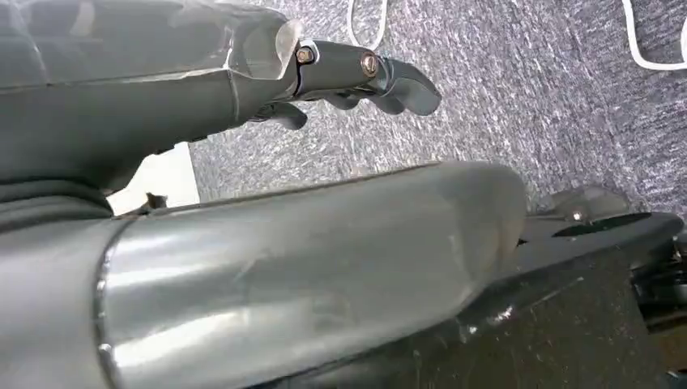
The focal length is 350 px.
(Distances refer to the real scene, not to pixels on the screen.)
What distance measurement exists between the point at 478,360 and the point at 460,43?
564mm

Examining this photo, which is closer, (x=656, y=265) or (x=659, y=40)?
(x=656, y=265)

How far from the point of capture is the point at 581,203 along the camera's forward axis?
45.4cm

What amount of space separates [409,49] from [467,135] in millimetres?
188

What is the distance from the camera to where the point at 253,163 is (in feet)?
2.82

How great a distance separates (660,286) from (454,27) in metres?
0.51

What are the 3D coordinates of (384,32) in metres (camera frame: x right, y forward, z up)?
(0.064, 0.630, 0.300)

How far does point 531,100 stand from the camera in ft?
1.63

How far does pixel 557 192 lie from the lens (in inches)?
19.15

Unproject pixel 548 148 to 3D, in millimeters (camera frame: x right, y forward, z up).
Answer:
(283, 489, 68)

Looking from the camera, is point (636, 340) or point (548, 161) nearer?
point (636, 340)

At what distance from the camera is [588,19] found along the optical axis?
45.2cm

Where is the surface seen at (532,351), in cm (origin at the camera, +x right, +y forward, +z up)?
(5.0, 9.4, -4.2)

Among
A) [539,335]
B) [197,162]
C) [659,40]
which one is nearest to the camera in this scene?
[539,335]

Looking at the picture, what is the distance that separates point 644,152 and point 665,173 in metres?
0.03

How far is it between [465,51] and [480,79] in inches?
2.06

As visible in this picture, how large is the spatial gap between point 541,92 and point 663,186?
7.43 inches

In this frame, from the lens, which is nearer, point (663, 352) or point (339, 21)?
point (663, 352)

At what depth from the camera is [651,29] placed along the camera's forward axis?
417 millimetres

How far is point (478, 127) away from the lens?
54.0 centimetres

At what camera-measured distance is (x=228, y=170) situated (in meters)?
0.92

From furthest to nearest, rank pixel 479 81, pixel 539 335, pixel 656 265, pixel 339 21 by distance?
pixel 339 21 → pixel 479 81 → pixel 656 265 → pixel 539 335

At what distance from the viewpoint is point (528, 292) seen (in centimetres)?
9.9
